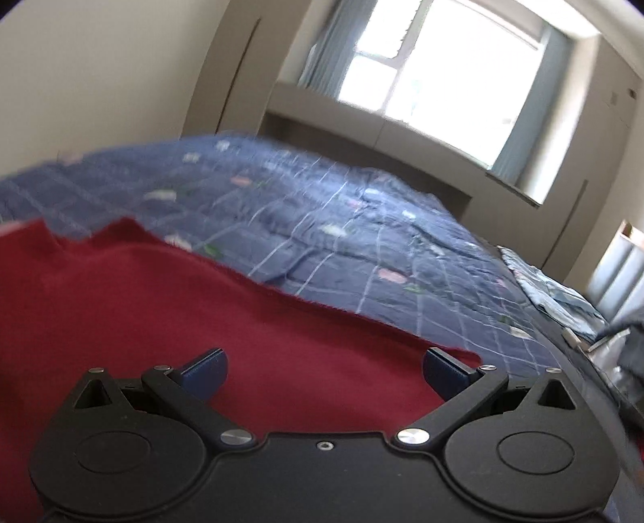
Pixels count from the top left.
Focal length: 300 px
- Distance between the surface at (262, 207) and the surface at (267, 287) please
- ~1 foot
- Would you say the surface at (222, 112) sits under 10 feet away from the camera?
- yes
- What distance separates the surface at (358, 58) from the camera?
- ~6 feet
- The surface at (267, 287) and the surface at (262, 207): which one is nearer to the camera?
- the surface at (267, 287)
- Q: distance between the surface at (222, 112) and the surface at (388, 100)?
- ~4 feet
